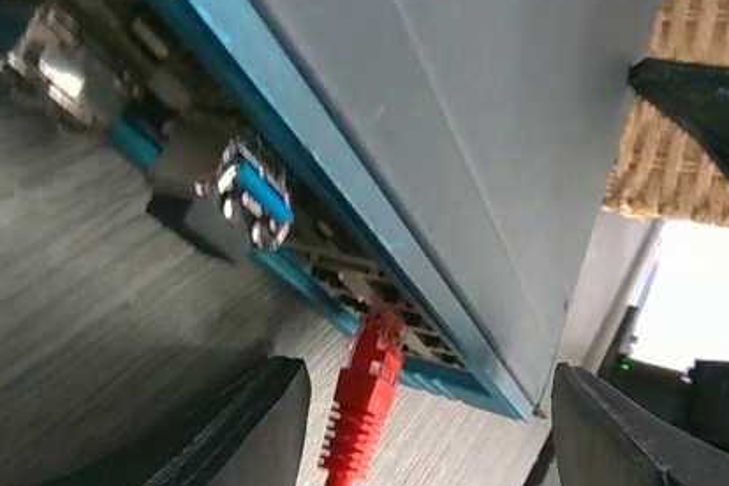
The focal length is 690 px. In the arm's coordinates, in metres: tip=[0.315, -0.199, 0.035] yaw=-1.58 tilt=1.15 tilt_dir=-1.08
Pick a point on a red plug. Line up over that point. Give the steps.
Red plug: at (363, 390)
Going straight down, the gripper lands at: (396, 366)
Offset right in the image ≈ -0.011 m
Offset up in the image ≈ 0.000 m
Image right, in the arm's axes = (cos(yaw), sin(yaw)) = (cos(-1.58), sin(-1.58)) = (-0.009, -1.000)
Image up, in the arm's axes = (-sin(yaw), cos(yaw)) = (1.000, -0.009)
Move = offset right * image right + offset up * image up = -0.011 * (-0.009, -1.000) + 0.000 * (1.000, -0.009) = (0.000, 0.011) m
Target = tip + move = (0.315, -0.199) + (0.000, 0.011) = (0.315, -0.188) m
Distance to move = sqrt(0.000^2 + 0.011^2) = 0.011 m
Lined up before moving (within 0.02 m)? 0.011 < 0.02, so yes
